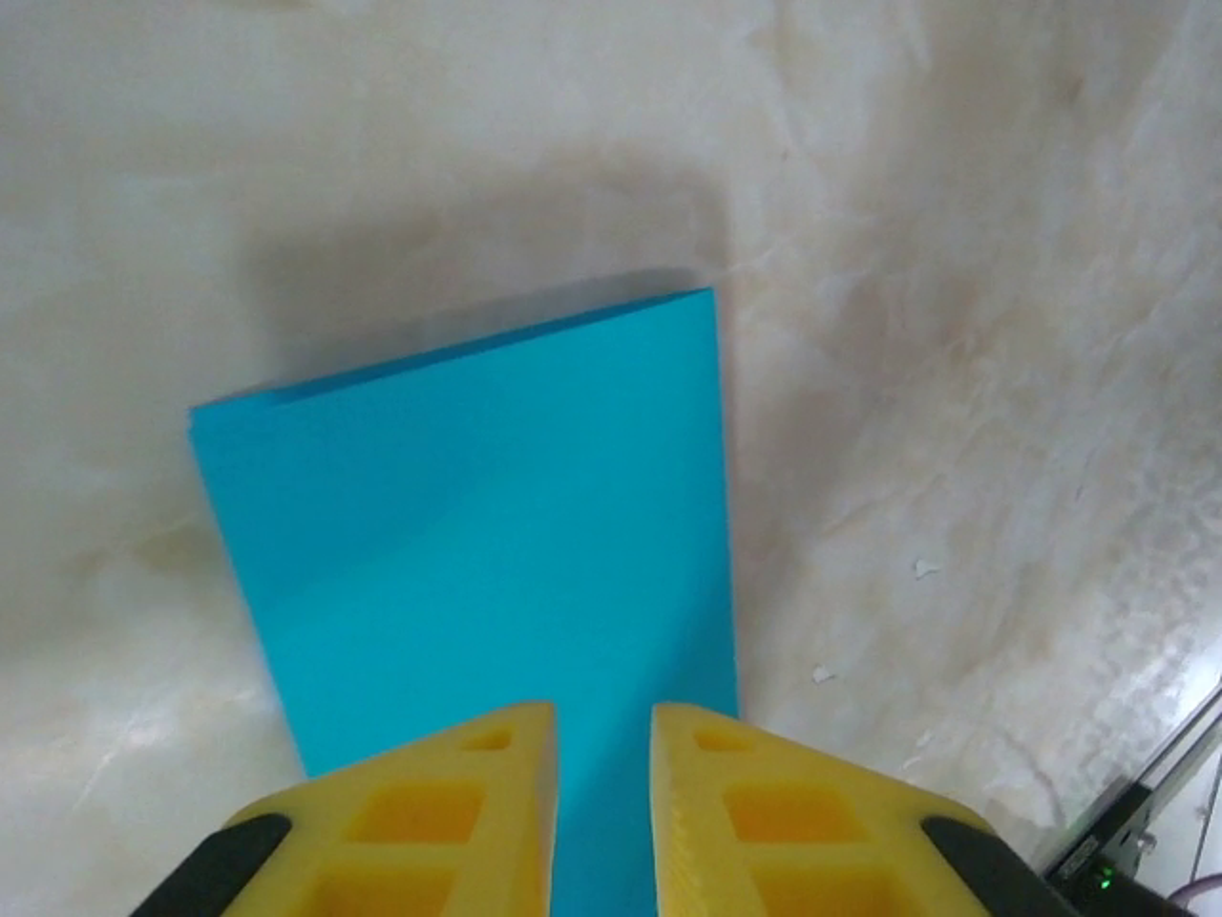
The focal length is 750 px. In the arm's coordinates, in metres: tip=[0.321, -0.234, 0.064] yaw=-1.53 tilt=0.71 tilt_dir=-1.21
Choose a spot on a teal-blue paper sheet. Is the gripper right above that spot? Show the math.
Teal-blue paper sheet: at (468, 530)
Where the gripper would land: (442, 619)
Offset right in the picture: about 0.005 m
Offset up in the picture: about 0.015 m
Picture right, in the arm's axes = (cos(yaw), sin(yaw)) = (cos(-1.53), sin(-1.53)) = (0.041, -0.999)
Picture up, in the arm's axes = (-sin(yaw), cos(yaw)) = (0.999, 0.041)
Move = offset right * picture right + offset up * picture up = 0.005 * (0.041, -0.999) + 0.015 * (0.999, 0.041) = (0.015, -0.004) m
Goal = tip + move = (0.321, -0.234) + (0.015, -0.004) = (0.336, -0.238) m
Length of the move = sqrt(0.015^2 + (-0.004)^2) = 0.016 m
Lined up (within 0.02 m)? 0.016 < 0.02, so yes
